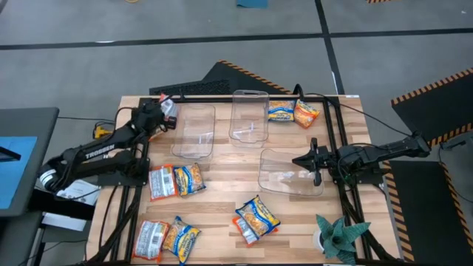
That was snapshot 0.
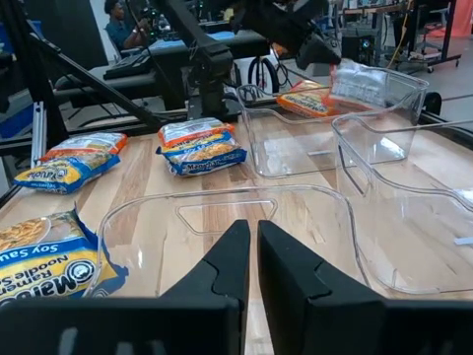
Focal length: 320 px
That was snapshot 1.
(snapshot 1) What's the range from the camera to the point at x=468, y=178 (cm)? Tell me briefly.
Around 43.2 centimeters.
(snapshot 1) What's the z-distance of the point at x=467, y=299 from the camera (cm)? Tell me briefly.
I'd estimate 27.3 centimeters.
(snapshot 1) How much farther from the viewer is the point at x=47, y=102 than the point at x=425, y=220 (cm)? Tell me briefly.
Looks like 35.7 centimeters.
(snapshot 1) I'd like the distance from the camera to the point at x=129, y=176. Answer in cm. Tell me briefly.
Approximately 56.7 centimeters.
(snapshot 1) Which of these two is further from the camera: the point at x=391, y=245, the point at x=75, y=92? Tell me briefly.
That would be the point at x=75, y=92.
